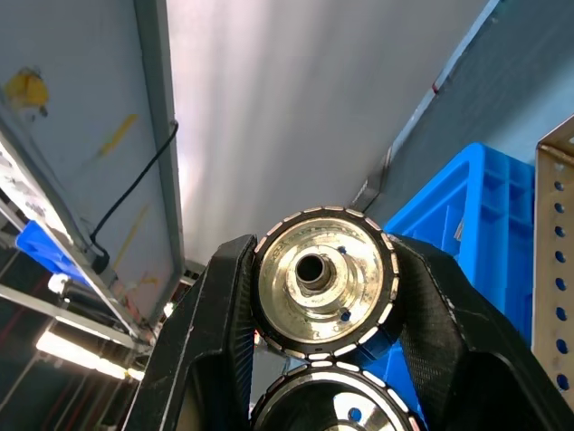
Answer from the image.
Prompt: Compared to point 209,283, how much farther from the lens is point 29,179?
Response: 27.9 cm

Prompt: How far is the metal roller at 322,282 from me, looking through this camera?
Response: 8.2 cm

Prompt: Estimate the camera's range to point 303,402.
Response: 7.3 cm

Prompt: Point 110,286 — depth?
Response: 69.4 cm

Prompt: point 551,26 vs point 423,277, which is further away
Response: Point 551,26

